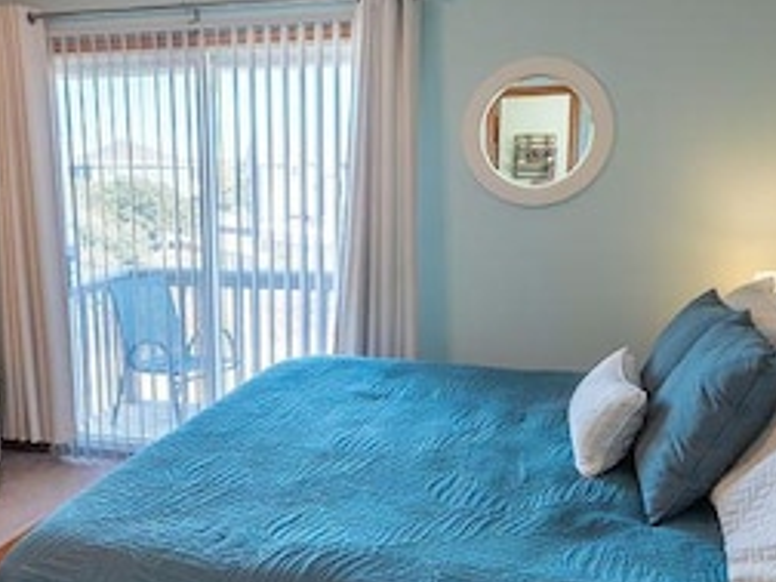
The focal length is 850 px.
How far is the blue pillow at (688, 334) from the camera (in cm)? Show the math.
Endpoints: (639, 380), (723, 299)
True span ≈ 31.6 cm
Span in pixels = √((723 - 639)² + (380 - 299)²) = 117 px
Depth = focal length × true span / span in pixels = 850 × 31.6 / 117 = 229.6 cm
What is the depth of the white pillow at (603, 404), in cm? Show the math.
Endpoints: (608, 355), (607, 472)
True span ≈ 27.9 cm
Span in pixels = √((608 - 607)² + (472 - 355)²) = 117 px
Depth = focal length × true span / span in pixels = 850 × 27.9 / 117 = 202.7 cm
